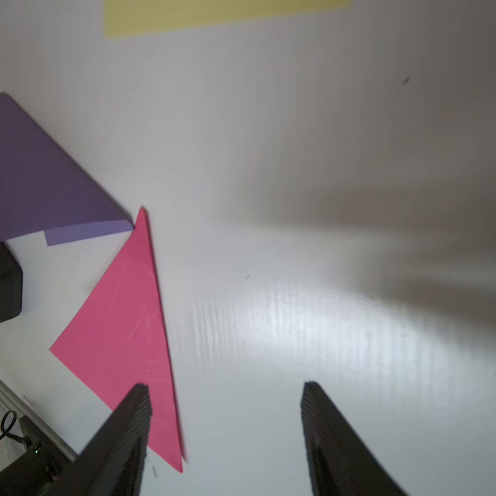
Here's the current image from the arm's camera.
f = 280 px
For alignment with the paper at [132, 17], what lateral step should the arm take?
Answer: Left by 0.049m
For alignment with the triangle at [110, 346], what lateral step should the arm take?
Answer: Left by 0.099m
How much further along its pointing direction must the tool tip go to reach the level of the triangle at [110, 346]?
Answer: 0.117m
If the gripper moves 0.09m in the direction it points, is it still short of the paper at [132, 17], or not?
Answer: Yes
